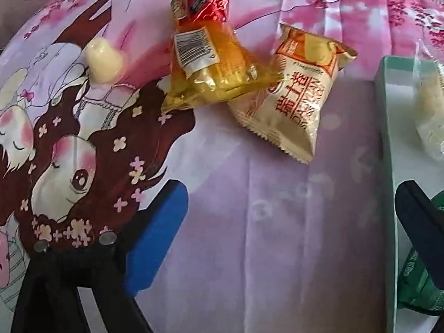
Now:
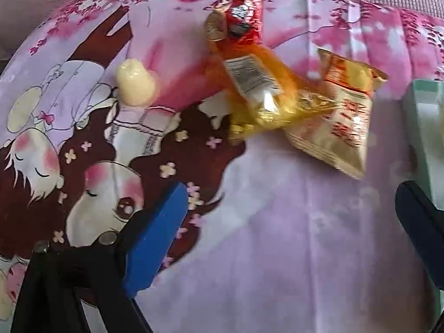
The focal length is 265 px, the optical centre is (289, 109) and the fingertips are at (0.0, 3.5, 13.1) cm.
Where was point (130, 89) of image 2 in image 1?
[97, 66]
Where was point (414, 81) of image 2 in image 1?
[386, 57]
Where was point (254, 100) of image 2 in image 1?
[191, 70]
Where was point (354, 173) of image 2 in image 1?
[301, 156]
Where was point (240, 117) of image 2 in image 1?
[178, 88]
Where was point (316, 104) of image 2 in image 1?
[258, 75]
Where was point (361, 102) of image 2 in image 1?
[315, 76]
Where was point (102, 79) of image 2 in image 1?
[78, 59]
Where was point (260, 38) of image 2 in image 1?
[224, 16]
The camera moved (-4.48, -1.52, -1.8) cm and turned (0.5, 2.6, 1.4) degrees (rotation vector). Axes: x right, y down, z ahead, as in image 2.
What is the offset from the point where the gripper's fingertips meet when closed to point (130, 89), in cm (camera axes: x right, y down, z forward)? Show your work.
In image 1: (97, 66)
Lens distortion: too large to triangulate
Depth ≈ 20.2 cm
Right of the camera ≈ -14.0 cm
Down from the camera ≈ -1.8 cm
Offset = (right, down, depth) − fingertips = (-14.0, -1.8, 20.2) − (0.0, 3.5, 13.1) = (-14.0, -5.3, 7.1) cm
Between the fingers? no
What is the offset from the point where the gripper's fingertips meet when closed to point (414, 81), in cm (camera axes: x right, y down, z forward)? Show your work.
In image 1: (386, 57)
Lens distortion: too large to triangulate
Depth ≈ 21.3 cm
Right of the camera ≈ 10.9 cm
Down from the camera ≈ -2.5 cm
Offset = (right, down, depth) − fingertips = (10.9, -2.5, 21.3) − (0.0, 3.5, 13.1) = (10.9, -6.0, 8.2) cm
Between the fingers? no
